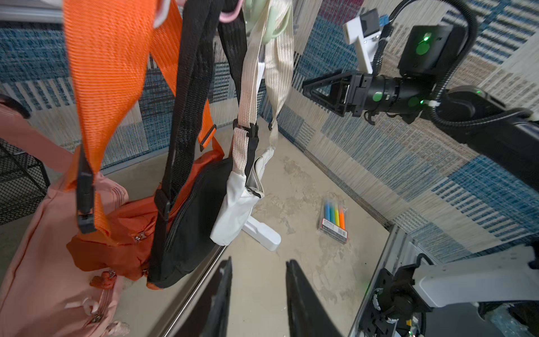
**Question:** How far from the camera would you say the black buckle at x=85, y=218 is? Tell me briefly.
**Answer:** The camera is 16.2 centimeters from the black buckle at x=85, y=218.

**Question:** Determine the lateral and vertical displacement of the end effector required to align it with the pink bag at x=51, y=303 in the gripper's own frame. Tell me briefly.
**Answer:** Move 29.4 centimeters left and 19.7 centimeters down.

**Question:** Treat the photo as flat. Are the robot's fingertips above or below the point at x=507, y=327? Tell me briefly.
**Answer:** The robot's fingertips appear above the point at x=507, y=327 in the photo.

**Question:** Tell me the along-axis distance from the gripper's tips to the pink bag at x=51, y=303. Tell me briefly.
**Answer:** I'd say 9.0 centimeters.

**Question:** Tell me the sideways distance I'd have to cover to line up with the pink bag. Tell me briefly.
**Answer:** Probably 29.4 centimeters left.

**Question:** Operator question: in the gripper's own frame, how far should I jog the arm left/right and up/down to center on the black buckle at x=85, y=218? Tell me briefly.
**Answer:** It's 15.1 centimeters left and 2.5 centimeters down.

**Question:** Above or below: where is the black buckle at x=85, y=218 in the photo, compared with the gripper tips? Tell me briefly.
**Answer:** The black buckle at x=85, y=218 appears above the gripper tips in the photo.

